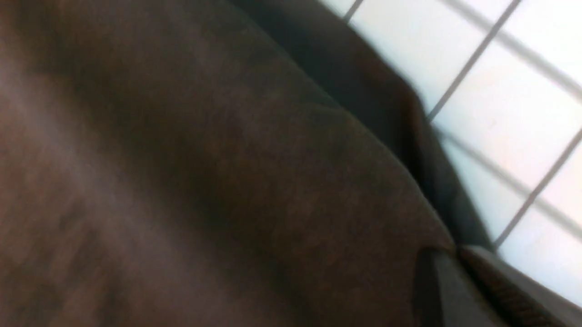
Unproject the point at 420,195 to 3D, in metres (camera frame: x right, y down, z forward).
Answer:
(0.044, 0.009, 0.150)

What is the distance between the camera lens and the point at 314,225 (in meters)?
0.16

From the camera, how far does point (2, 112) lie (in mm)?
169

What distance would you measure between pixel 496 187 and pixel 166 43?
0.13m

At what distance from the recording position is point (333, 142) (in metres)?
0.16

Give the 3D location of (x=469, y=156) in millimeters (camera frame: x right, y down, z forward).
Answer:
(61, -5, 147)

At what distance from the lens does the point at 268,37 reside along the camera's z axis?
0.524 feet

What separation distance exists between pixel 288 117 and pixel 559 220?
0.10 meters

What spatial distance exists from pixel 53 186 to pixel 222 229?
0.243 ft

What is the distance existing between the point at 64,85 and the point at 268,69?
0.266ft

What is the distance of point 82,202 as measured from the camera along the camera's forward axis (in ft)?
0.56

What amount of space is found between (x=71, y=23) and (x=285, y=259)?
0.412 feet

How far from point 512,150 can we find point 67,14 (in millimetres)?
176

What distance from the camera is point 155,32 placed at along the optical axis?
0.528 ft

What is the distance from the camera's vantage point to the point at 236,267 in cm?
16.0

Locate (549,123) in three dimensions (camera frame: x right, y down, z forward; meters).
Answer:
(0.087, -0.017, 0.144)

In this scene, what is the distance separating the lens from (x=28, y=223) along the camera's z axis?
0.17 metres

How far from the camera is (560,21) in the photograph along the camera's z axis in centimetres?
14.3
